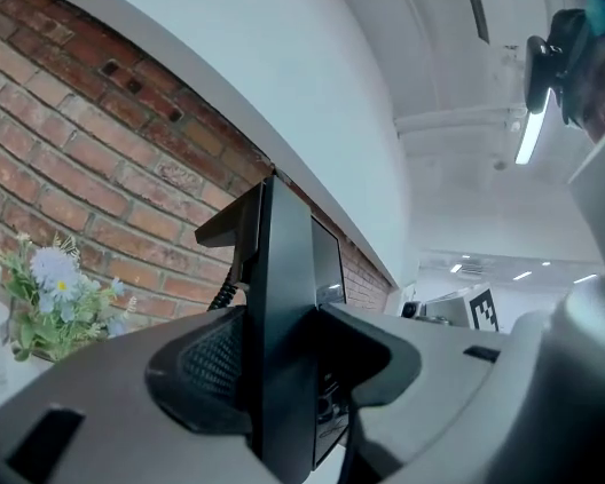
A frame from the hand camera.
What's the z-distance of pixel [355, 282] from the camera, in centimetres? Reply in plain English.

The scene depth at pixel [355, 282] is 125.9 centimeters.

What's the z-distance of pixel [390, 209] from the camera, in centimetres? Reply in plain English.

From the lens, pixel [390, 209] is about 131.7 centimeters away.

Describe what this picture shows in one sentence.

A gripper's two grey jaws are closed around an upright dark object in a bright room, with pale blue flowers on the left.

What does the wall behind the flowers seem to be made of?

It seems to be made of reddish bricks.

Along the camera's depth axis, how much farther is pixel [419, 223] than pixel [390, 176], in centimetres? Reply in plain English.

Subtracting the depth of pixel [390, 176] from that of pixel [419, 223] gives 139.8 centimeters.

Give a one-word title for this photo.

Gripping

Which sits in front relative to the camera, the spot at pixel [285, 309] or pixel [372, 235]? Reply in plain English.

Weighing the spot at pixel [285, 309] against pixel [372, 235] for camera distance, the nearer is the spot at pixel [285, 309].

